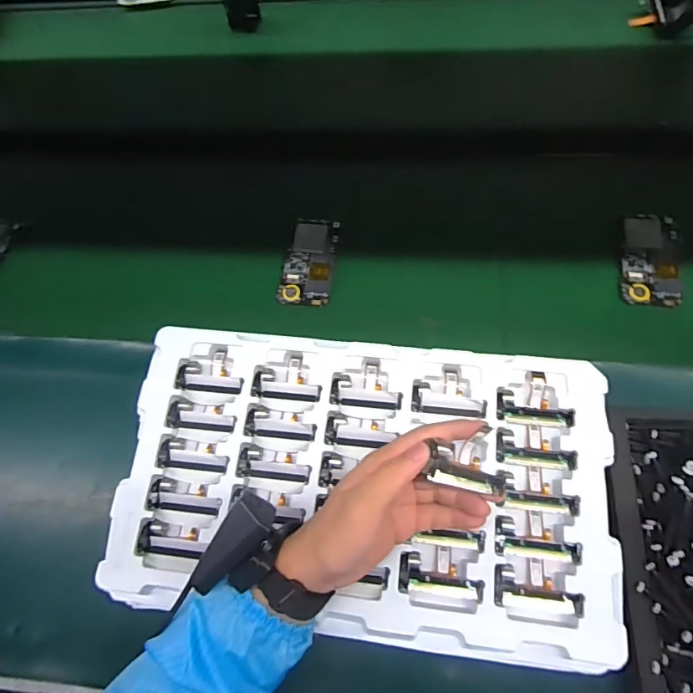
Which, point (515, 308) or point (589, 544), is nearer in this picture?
point (589, 544)

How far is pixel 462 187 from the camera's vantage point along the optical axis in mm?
646

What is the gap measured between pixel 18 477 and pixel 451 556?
465mm

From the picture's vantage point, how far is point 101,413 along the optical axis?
0.666 m

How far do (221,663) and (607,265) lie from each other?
564 millimetres

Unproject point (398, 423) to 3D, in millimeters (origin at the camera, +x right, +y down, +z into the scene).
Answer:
(48, 71, 432)

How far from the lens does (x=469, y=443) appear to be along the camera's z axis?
0.345 m

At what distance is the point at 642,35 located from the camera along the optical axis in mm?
704

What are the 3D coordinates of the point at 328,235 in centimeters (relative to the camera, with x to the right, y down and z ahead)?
(-2.2, -14.2, 60.3)

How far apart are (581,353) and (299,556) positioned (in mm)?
390

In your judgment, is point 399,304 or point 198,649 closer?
point 198,649

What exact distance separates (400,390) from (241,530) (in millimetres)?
191

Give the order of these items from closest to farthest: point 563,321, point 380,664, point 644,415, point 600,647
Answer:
1. point 600,647
2. point 380,664
3. point 644,415
4. point 563,321

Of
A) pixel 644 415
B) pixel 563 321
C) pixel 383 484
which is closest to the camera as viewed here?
pixel 383 484

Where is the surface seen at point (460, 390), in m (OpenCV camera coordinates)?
(0.107, 0.042, 0.445)

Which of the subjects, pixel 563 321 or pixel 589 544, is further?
pixel 563 321

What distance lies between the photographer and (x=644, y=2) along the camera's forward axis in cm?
71.4

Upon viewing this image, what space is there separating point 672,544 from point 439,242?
1.314ft

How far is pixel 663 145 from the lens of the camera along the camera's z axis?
0.623m

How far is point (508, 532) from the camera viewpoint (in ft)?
1.304

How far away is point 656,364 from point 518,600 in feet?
0.990

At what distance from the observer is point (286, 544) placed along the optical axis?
1.102 feet

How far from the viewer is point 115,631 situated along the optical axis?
1.539 feet
